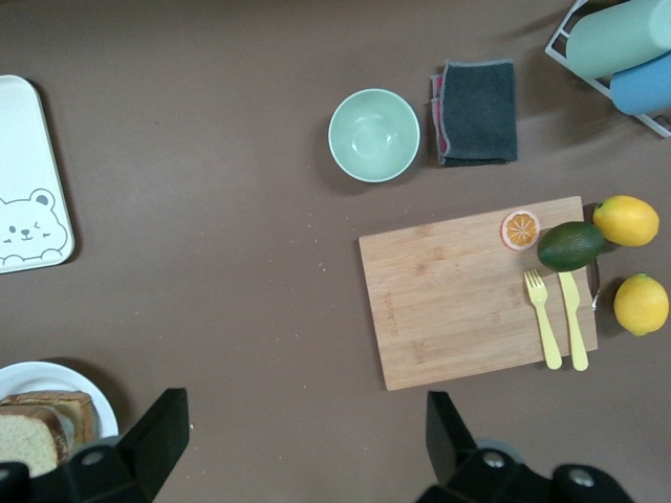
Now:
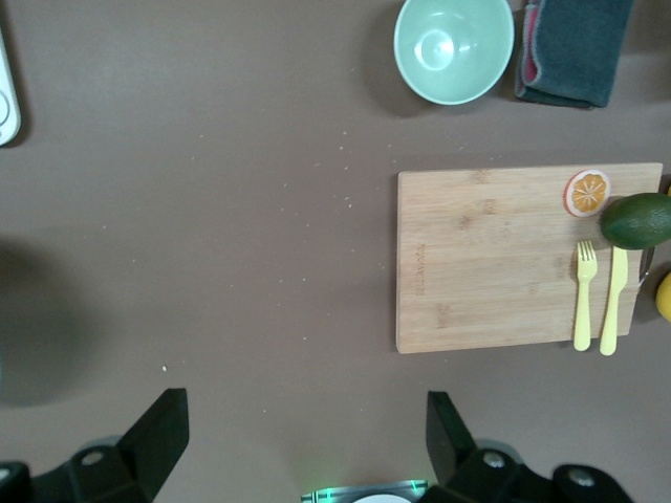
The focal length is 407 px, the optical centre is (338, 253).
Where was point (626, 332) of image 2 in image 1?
[595, 347]
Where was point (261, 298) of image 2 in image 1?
[264, 355]
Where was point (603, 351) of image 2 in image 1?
[577, 367]
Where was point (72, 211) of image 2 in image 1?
[112, 304]
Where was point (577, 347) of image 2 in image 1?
[550, 366]
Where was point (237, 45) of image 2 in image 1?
[221, 164]
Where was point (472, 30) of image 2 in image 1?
[391, 124]
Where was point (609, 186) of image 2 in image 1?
[538, 221]
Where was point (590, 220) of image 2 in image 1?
[530, 252]
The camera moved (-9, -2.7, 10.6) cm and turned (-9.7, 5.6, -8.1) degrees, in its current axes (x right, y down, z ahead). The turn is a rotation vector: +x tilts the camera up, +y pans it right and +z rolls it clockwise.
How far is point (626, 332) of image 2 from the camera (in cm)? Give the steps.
Match in image 1: (595, 347)
Lens distortion: small
Without the rotation = (595, 347) rotated by (9.7, -5.6, 8.1) degrees = (526, 303)
Disparity in x = 526 − 626 = -100 px
Pixels from centre = 526 − 338 = 188 px
Depth = (focal length × move right − pixels from centre × move ahead) / disparity = (407 × (-9) − 188 × 10.6) / (-100) = (-3663 − 1992.8) / (-100) = -5655.8 / (-100) = 56.6 cm
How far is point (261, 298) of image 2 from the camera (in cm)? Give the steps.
Match in image 1: (264, 355)
Lens distortion: small
Without the rotation = (264, 355) rotated by (9.7, -5.6, 8.1) degrees = (216, 272)
Disparity in x = 216 − 261 = -45 px
Pixels from centre = 216 − 338 = -122 px
Depth = (focal length × move right − pixels from centre × move ahead) / disparity = (407 × (-9) − (-122) × 10.6) / (-45) = (-3663 − (-1293.2)) / (-45) = -2369.8 / (-45) = 52.7 cm
